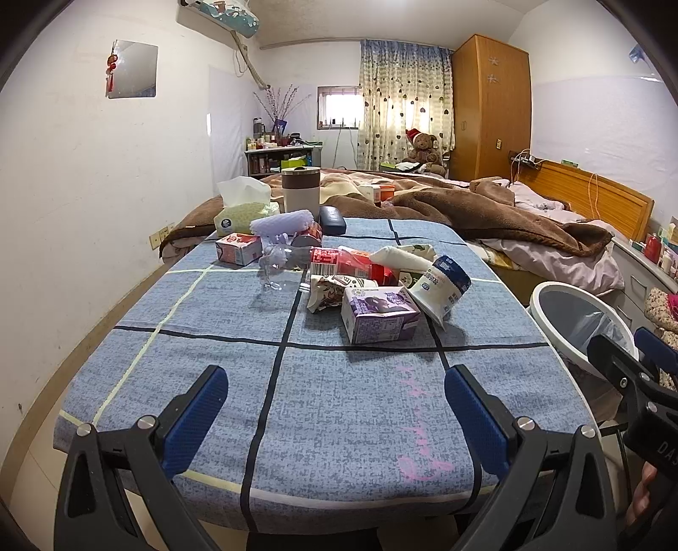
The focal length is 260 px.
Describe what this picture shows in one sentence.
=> Two gripper jaws reach toward a table with a blue-grey checked cloth holding small boxes, packages and a tumbler, with an unmade bed, a wooden wardrobe and a curtained window behind it.
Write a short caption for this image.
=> Cluttered table beside an unmade bed
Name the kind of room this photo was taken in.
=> A bedroom
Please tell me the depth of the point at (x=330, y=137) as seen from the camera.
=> About 2.44 meters.
